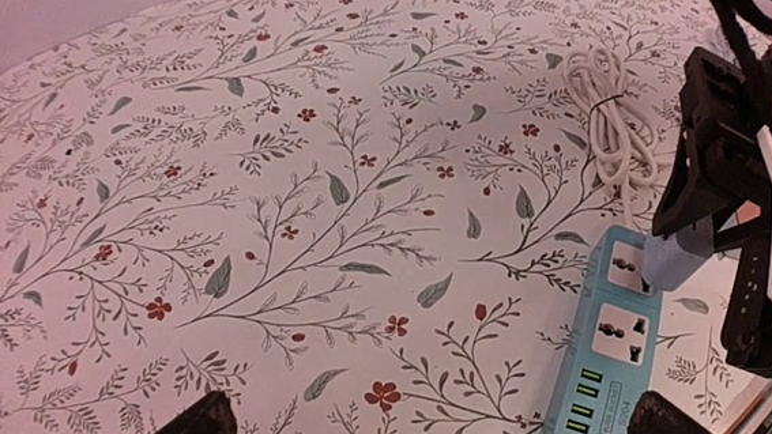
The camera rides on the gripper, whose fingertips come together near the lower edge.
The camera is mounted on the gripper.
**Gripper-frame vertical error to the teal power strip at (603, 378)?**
Shift 10.9 cm down.

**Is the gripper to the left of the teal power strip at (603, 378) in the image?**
Yep

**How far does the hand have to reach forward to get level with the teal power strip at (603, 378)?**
I'd say 10.6 cm.

